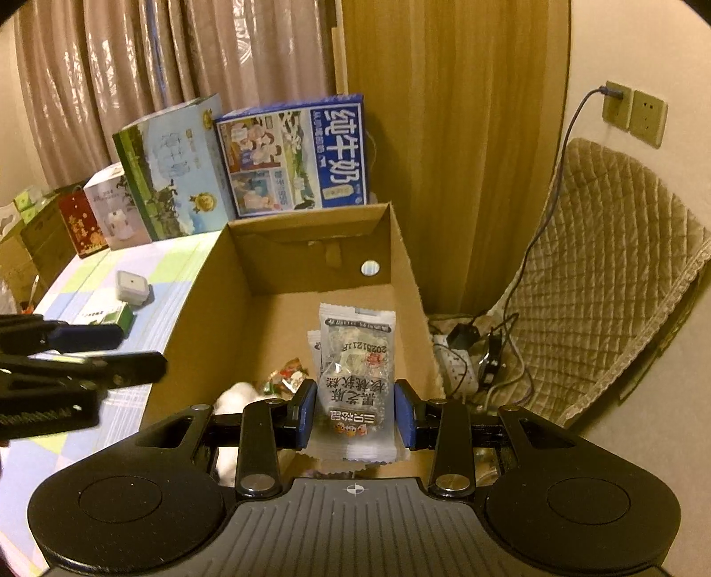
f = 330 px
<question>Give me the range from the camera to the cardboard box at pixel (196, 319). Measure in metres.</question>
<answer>Roughly 0.303 metres</answer>
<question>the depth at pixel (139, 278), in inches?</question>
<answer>Roughly 19.7 inches</answer>
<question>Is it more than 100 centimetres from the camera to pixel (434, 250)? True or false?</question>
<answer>False</answer>
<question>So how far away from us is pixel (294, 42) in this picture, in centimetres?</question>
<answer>Roughly 105.4 centimetres</answer>
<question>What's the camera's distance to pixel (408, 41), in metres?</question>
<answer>Roughly 0.481 metres</answer>
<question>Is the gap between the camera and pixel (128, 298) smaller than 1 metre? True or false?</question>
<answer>True</answer>
